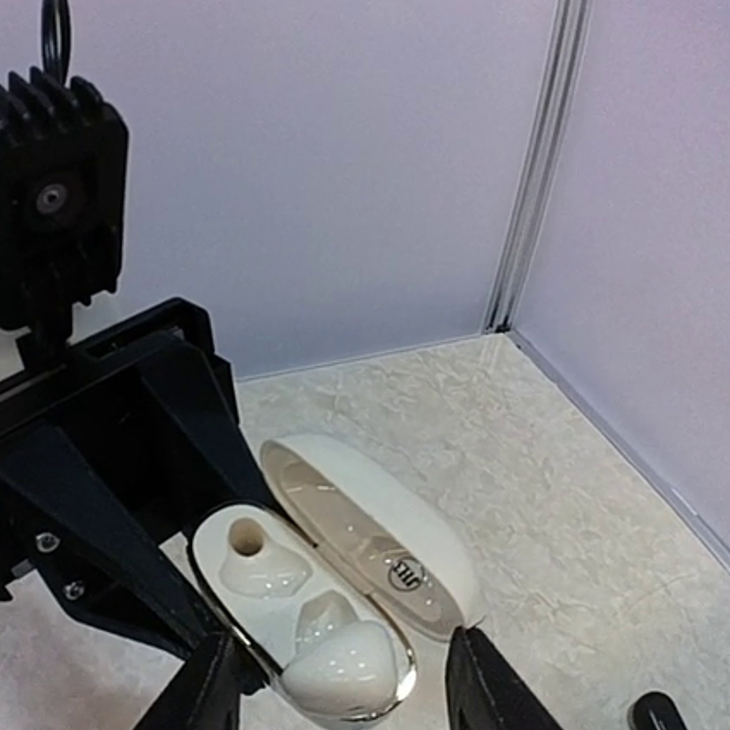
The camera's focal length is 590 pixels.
(1) What distance separates the white charging case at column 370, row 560 from the camera in inches? No need to be exact.
Solution: 4
